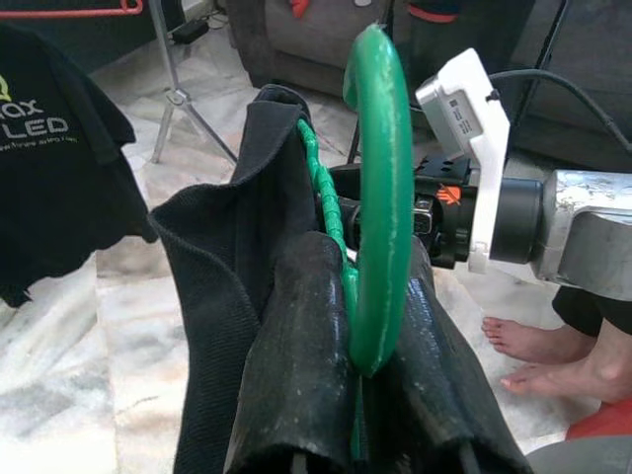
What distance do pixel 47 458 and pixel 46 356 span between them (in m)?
0.23

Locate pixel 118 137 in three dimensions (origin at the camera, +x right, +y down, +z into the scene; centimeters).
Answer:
(-39.2, -20.1, 78.0)

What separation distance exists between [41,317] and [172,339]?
1.157ft

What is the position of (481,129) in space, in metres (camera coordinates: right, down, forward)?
(0.081, -0.054, 0.193)

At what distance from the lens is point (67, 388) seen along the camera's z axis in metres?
0.88

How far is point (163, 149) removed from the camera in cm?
138.9

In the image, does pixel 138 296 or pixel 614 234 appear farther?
pixel 138 296

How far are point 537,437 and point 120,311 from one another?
3.227 ft

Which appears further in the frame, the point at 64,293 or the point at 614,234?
the point at 64,293

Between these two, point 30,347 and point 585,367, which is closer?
point 585,367

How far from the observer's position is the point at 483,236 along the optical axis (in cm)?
21.5

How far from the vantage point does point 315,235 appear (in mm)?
87

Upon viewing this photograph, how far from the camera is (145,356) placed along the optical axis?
914mm

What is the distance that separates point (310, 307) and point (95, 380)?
1004mm

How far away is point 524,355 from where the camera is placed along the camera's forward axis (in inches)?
34.52

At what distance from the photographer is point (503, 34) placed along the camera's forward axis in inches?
33.93

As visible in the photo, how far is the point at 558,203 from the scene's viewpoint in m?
0.20
